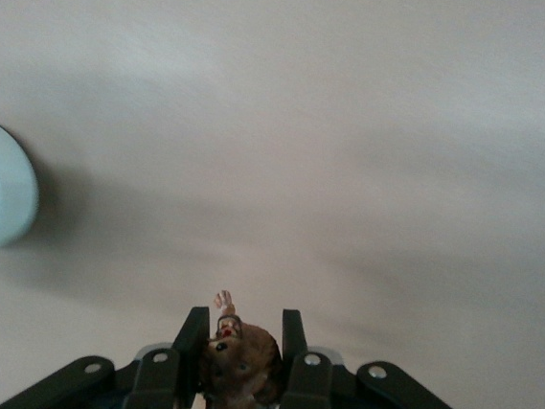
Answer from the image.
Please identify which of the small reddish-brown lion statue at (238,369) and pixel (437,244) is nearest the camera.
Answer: the small reddish-brown lion statue at (238,369)
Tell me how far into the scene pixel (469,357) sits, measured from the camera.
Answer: 29.7 cm
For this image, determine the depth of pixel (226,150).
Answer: 28.7 cm
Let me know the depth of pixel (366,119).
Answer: 26.5 cm
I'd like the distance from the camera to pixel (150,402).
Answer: 9.0 cm
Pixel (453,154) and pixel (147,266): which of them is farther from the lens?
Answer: pixel (147,266)
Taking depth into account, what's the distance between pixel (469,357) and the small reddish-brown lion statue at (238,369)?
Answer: 25.2 cm
